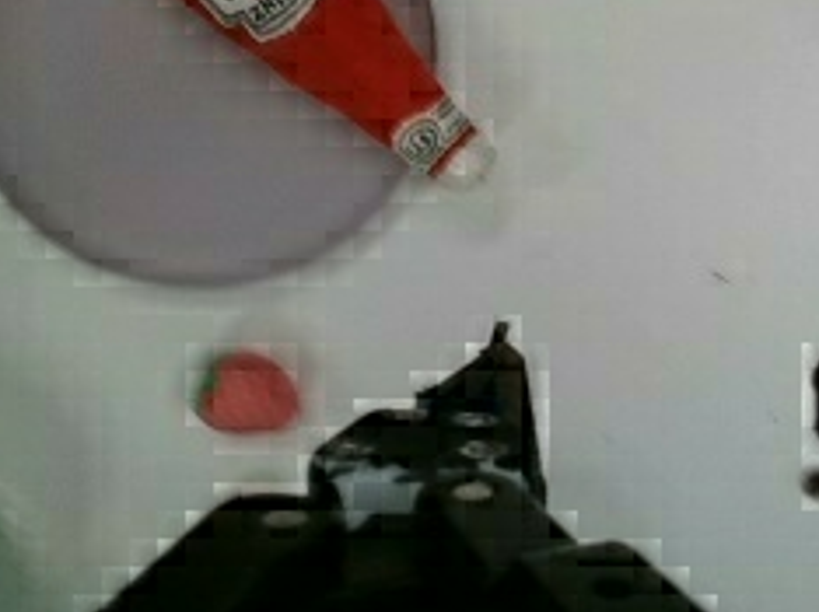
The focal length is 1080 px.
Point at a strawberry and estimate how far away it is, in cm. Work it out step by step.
Pixel: (246, 393)
Edges: (201, 391), (295, 391)
Apparent span = 295 - 201 = 94 px
Actual span ≈ 4.8 cm
Depth = focal length * actual span / apparent span = 1080 * 4.8 / 94 = 55.1 cm
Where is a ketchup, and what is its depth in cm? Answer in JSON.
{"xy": [288, 1], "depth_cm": 50.4}
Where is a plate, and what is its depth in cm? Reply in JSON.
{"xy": [85, 134], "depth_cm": 54.2}
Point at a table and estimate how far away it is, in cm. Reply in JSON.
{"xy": [792, 99], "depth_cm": 56.6}
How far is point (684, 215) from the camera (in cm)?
56.2
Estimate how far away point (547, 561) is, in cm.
9.0
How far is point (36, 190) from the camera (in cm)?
53.5
